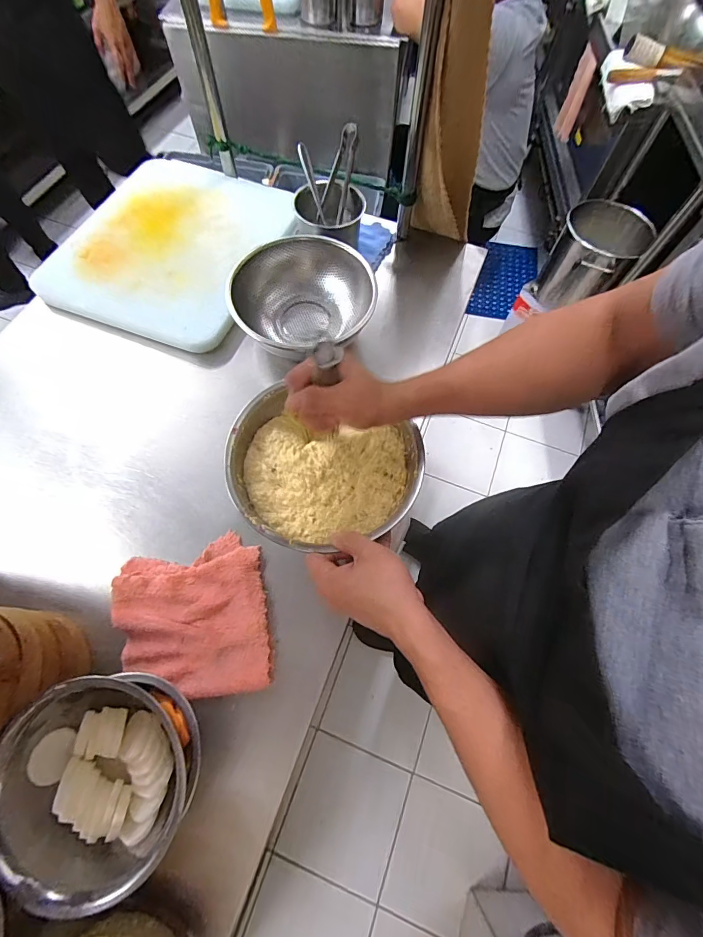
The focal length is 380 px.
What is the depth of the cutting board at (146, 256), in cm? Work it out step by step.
Endpoints: (39, 266), (230, 329)
True size ≈ 36.4 cm
Apparent size = √((230 - 39)² + (329 - 266)²) = 201 px
Depth = focal length · true size / apparent size = 380 · 36.4 / 201 = 68.8 cm
